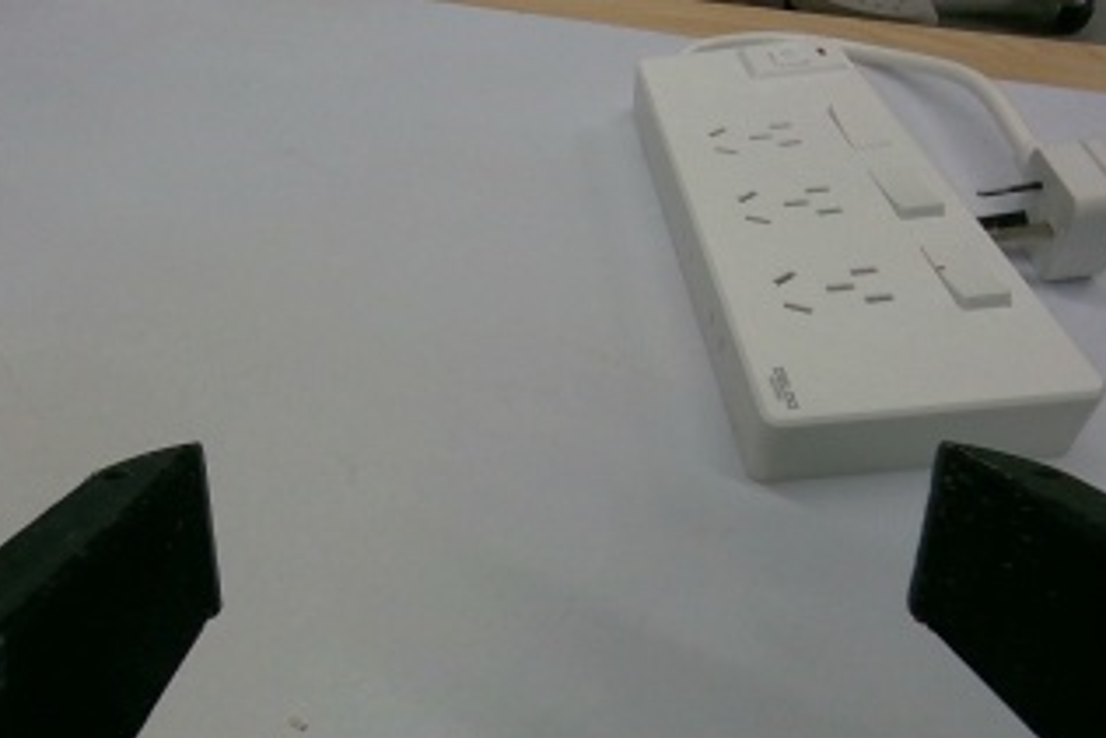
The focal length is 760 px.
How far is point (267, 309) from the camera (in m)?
0.283
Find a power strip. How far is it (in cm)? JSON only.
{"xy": [887, 341], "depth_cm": 20.5}
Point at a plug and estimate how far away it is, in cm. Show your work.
Position in the image: (1083, 208)
Endpoints: (1081, 141), (1081, 274)
Apparent size = 274 - 141 = 133 px
Real size ≈ 4.1 cm
Depth = focal length × real size / apparent size = 760 × 4.1 / 133 = 23.4 cm
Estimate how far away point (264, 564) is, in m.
0.209
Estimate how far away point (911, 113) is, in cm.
32.4
